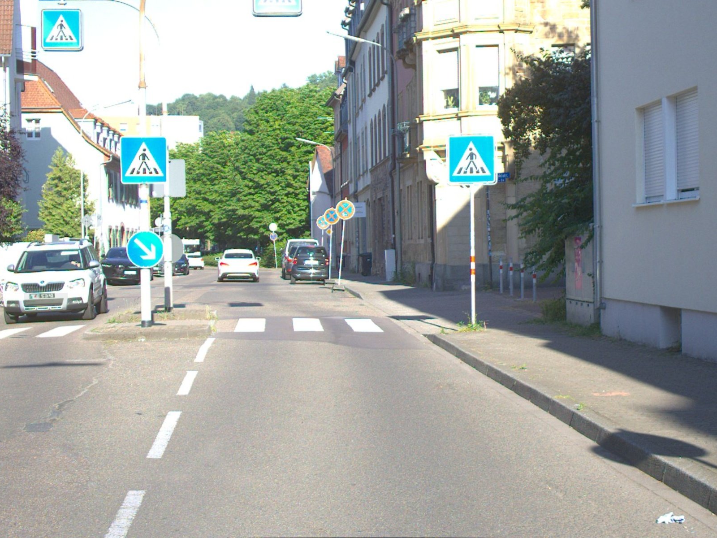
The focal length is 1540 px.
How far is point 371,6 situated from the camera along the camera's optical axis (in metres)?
76.3

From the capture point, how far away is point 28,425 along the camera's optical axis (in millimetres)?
12891

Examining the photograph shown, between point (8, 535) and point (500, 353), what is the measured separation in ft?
40.9

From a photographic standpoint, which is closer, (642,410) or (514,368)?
(642,410)

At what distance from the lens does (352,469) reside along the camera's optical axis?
1040 centimetres

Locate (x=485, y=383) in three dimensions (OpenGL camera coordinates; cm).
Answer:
(138, -124, -1669)

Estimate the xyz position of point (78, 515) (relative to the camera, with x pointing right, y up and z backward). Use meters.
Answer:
(-1.53, -1.34, -8.40)

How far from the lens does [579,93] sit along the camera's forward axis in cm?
2397

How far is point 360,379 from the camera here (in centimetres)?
1730

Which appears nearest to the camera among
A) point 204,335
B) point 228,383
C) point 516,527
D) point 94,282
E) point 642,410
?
point 516,527

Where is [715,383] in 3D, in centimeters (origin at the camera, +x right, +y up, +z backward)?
(355, -113, -1526)

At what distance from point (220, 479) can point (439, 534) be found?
2290 millimetres

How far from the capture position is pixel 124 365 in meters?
19.2

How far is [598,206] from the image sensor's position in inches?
996

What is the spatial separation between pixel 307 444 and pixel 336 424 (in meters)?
1.38

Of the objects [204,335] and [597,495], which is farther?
[204,335]

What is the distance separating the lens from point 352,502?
8.87 m

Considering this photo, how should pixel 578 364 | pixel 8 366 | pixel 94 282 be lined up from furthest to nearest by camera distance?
pixel 94 282 → pixel 8 366 → pixel 578 364

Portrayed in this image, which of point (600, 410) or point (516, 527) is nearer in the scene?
point (516, 527)

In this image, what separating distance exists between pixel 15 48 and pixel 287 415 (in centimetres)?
5334

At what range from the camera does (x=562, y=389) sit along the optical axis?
48.3 ft

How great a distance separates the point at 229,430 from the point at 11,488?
3503 mm

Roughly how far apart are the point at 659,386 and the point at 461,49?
28.5 metres
